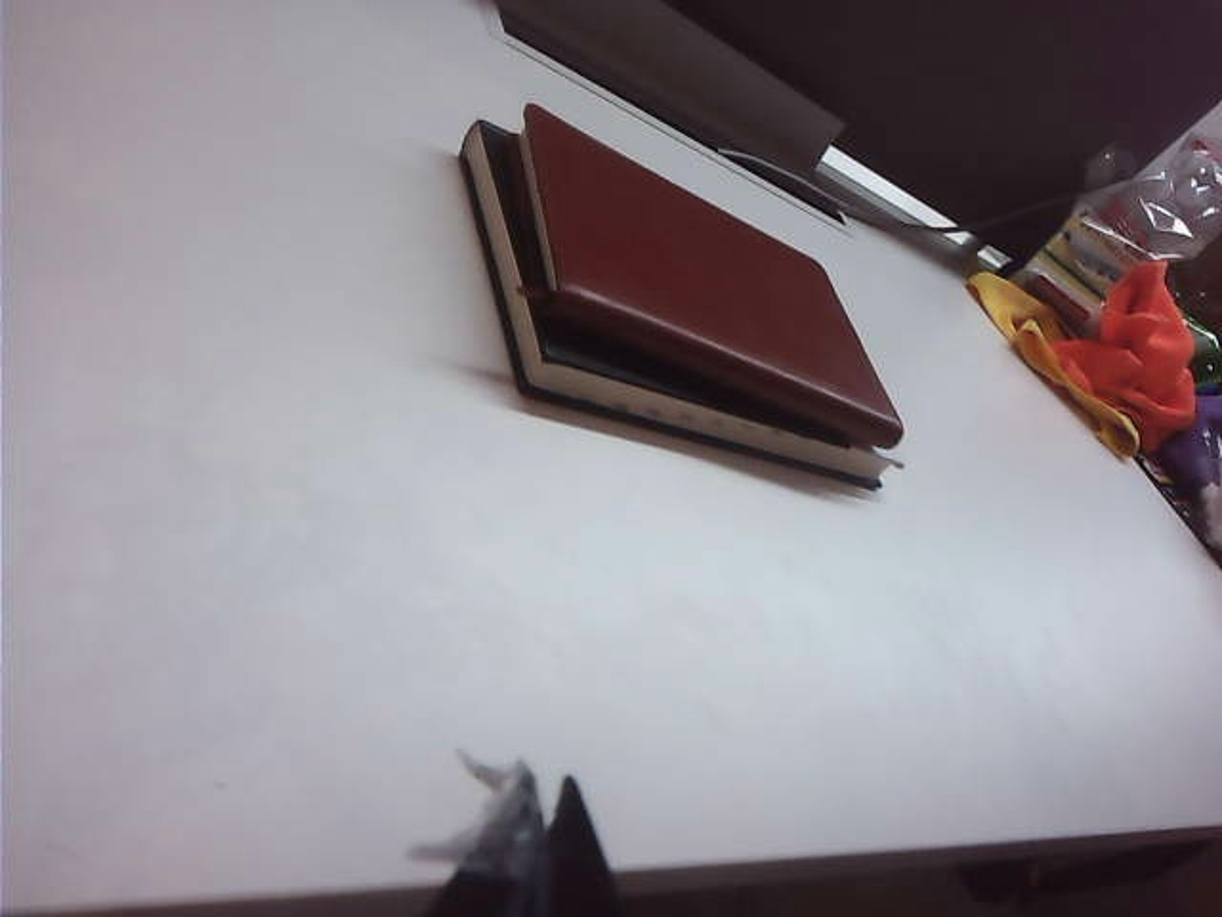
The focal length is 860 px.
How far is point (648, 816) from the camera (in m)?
0.265
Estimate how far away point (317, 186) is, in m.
0.367
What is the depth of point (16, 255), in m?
0.258
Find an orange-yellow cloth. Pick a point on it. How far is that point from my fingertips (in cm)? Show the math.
Where the fingertips would meet: at (542, 808), depth ≈ 9.5 cm
Orange-yellow cloth: at (1020, 316), depth ≈ 92.5 cm
Ahead = object depth − fingertip depth = 92.5 − 9.5 = 83.0 cm
Right of the fingertips ≈ 42.7 cm
Down from the fingertips ≈ -19.2 cm
Distance = √(ahead² + right² + down²) = √(83.0² + 42.7² + (-19.2)²) = 95.3 cm
